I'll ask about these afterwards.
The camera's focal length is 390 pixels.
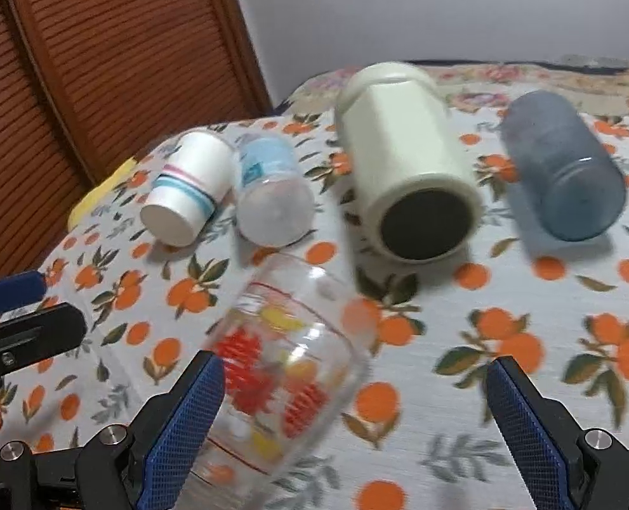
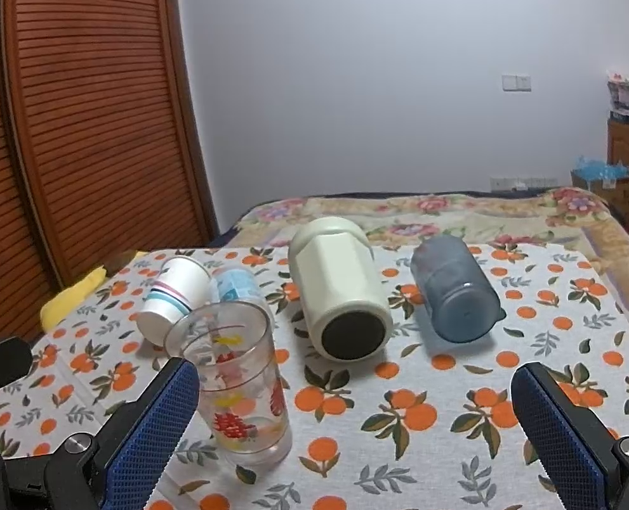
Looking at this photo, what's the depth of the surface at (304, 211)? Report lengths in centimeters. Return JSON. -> {"estimate_cm": 146.1}
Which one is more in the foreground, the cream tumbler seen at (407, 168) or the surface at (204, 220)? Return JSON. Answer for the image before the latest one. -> {"estimate": "cream tumbler seen at (407, 168)"}
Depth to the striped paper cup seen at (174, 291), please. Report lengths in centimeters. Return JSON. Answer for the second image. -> {"estimate_cm": 38.3}
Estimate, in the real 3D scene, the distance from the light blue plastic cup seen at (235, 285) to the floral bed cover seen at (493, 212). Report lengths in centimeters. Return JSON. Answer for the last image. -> {"estimate_cm": 113.4}
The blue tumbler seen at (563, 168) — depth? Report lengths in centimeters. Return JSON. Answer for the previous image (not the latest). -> {"estimate_cm": 18.2}
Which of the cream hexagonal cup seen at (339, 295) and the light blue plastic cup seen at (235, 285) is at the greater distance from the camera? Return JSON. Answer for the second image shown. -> {"estimate": "light blue plastic cup"}
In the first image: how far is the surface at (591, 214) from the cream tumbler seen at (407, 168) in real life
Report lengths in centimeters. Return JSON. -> {"estimate_cm": 11.7}
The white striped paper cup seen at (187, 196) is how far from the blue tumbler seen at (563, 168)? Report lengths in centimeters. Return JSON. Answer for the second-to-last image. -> {"estimate_cm": 25.9}
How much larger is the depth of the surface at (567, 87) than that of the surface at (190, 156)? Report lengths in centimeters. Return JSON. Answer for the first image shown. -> {"estimate_cm": 62.2}
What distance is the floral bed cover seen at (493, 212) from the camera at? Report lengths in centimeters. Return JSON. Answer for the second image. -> {"estimate_cm": 124.9}
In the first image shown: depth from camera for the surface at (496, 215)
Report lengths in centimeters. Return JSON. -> {"estimate_cm": 24.4}
